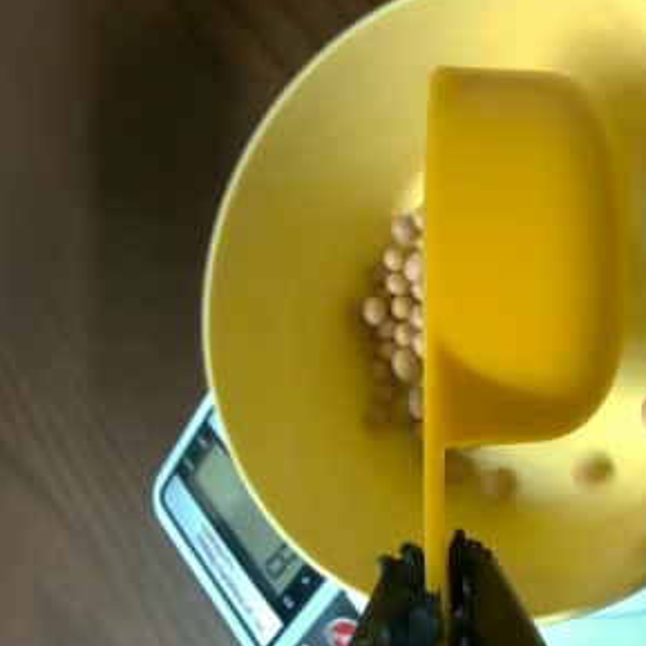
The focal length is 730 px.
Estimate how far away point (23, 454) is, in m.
0.31
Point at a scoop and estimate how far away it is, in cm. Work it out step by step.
Position in the image: (524, 233)
Opposite edges: (425, 329), (624, 329)
Span in pixels = 624 − 425 = 199 px
Real span ≈ 2.9 cm
Distance from the camera = focal length × real span / span in pixels = 730 × 2.9 / 199 = 10.6 cm
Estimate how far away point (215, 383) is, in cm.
15.5
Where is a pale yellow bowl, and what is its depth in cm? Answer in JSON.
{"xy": [589, 542], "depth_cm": 14.0}
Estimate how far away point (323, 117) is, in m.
0.16
